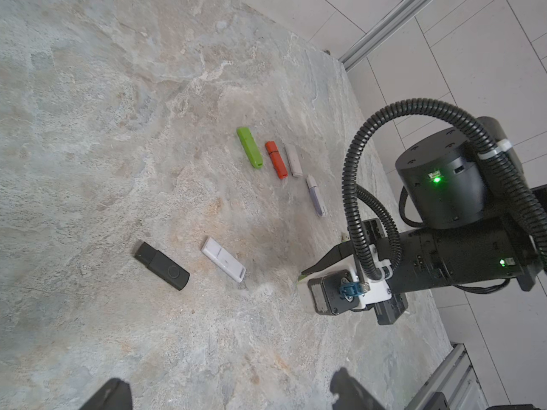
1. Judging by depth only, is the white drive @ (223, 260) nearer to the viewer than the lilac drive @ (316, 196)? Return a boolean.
True
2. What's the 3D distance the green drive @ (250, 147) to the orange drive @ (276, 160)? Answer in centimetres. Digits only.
5
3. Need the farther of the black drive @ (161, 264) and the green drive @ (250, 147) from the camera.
green drive
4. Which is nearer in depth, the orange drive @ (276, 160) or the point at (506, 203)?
point at (506, 203)
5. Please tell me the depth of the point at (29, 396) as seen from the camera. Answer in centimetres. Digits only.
15
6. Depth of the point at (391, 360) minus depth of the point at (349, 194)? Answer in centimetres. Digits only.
23
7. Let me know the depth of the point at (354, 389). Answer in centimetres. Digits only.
8
